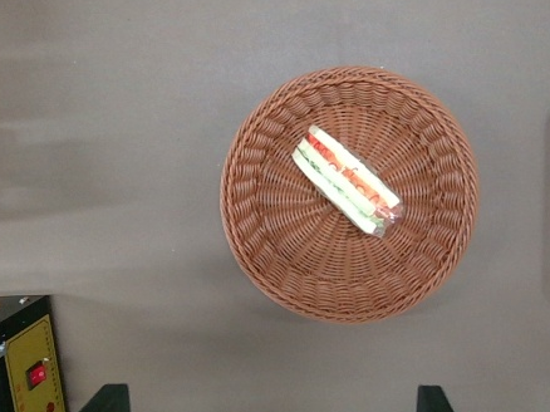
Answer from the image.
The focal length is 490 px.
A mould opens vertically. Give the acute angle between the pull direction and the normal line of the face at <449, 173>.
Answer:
58 degrees
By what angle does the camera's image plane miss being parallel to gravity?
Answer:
81 degrees
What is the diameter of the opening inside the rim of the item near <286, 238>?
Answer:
0.276 m
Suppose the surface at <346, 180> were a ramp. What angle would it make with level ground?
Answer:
41 degrees
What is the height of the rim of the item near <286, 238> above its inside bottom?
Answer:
0.046 m
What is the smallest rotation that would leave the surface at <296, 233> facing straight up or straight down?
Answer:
0 degrees
